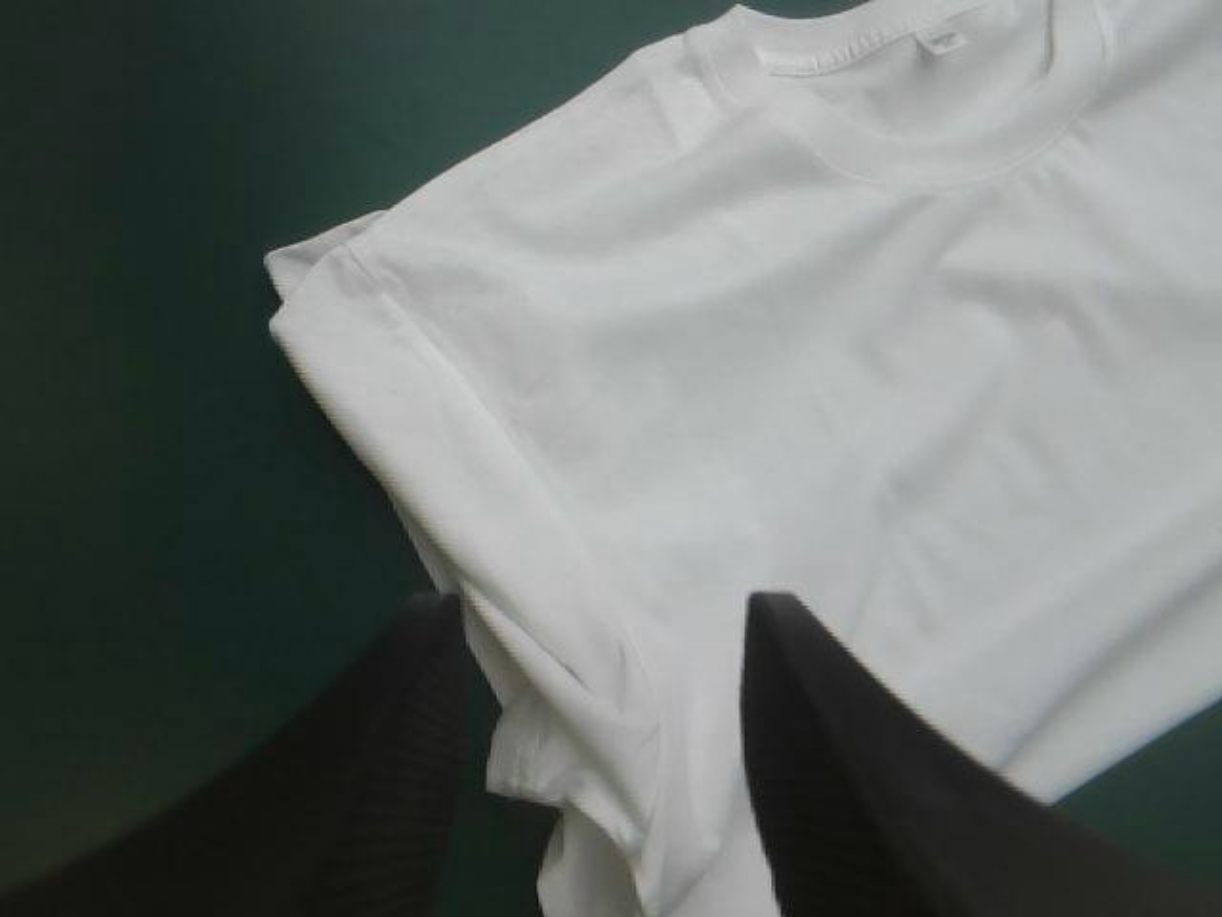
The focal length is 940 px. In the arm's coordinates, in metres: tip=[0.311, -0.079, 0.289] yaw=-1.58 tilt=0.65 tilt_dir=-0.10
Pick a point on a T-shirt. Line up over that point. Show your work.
T-shirt: pixel (802, 402)
Spot straight below the gripper: (573, 675)
Gap right in the image ≈ 0.086 m
Gap up in the image ≈ 0.093 m
Image right, in the arm's axes = (cos(yaw), sin(yaw)) = (cos(-1.58), sin(-1.58)) = (-0.009, -1.000)
Image up, in the arm's axes = (-sin(yaw), cos(yaw)) = (1.000, -0.009)
Move = gap right · image right + gap up · image up = 0.086 · (-0.009, -1.000) + 0.093 · (1.000, -0.009) = (0.092, -0.087) m
Target = tip + move = (0.311, -0.079) + (0.092, -0.087) = (0.403, -0.166) m
Distance to move = √(0.092² + (-0.087)²) = 0.127 m
Already lined up (within 0.02 m)? 0.127 ≥ 0.02, so no
